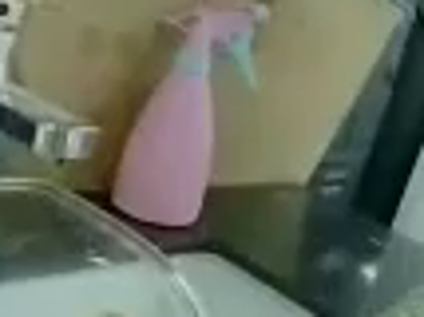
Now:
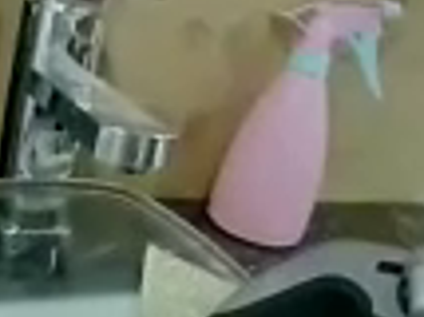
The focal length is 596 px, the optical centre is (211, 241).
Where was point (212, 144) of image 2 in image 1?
[110, 140]
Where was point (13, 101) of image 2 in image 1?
out of view
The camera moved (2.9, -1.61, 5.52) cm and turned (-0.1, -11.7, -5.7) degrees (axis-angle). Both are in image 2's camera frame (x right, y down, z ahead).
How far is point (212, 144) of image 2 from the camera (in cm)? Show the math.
Same point in image 1: (110, 140)
Lens distortion: small
Without the rotation = (110, 140) rotated by (0.1, 11.7, 5.7) degrees = (243, 137)
Shift in x = 243 - 212 = 31 px
Pixels from centre = 243 - 211 = 32 px
Depth = (focal length × move right - pixels from centre × move ahead) / shift = (596 × 2.9 - 32 × 5.52) / 31 = (1728.4 - 176.64) / 31 = 1551.76 / 31 = 50.1 cm
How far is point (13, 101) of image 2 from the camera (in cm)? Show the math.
Same point in image 1: out of view, so can't triangulate
Depth ≈ 35.1 cm
